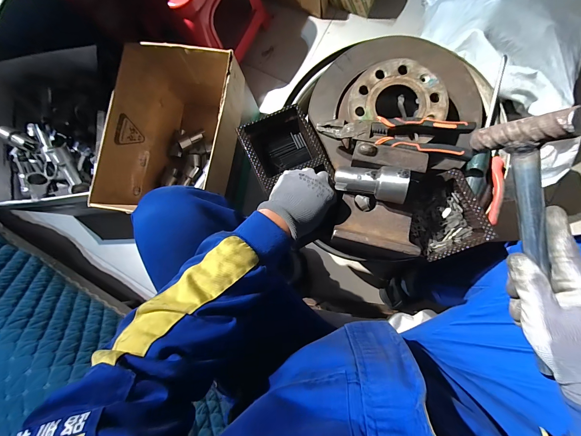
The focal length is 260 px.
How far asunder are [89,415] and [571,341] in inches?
15.40

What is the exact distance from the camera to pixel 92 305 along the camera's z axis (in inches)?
23.79

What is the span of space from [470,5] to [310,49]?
401mm

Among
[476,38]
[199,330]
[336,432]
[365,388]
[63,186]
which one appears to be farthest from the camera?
[63,186]

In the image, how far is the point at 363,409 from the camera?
8.49 inches

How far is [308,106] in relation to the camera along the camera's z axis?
44.9 centimetres

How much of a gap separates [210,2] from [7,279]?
2.429 feet

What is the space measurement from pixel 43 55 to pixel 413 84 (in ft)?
2.426

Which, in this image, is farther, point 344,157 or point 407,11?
point 407,11

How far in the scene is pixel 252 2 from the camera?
2.313 ft

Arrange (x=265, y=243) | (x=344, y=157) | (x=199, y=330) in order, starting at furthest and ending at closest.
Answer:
(x=344, y=157) → (x=265, y=243) → (x=199, y=330)

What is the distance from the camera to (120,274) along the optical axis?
0.814m

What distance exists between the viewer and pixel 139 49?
0.567 m

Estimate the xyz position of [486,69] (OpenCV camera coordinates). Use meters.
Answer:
(0.418, -0.316, 0.555)

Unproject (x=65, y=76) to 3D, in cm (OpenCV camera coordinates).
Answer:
(-50.1, -31.5, 58.2)

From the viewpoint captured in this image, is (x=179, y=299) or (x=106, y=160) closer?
(x=179, y=299)

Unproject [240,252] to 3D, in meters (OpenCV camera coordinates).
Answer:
(-0.055, 0.038, 0.283)

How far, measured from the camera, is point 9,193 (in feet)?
2.052

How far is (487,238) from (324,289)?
463 mm

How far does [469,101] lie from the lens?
16.53 inches

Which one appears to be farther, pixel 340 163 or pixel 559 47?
pixel 559 47

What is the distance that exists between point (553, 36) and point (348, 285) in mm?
714

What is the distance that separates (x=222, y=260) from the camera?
27.7 centimetres
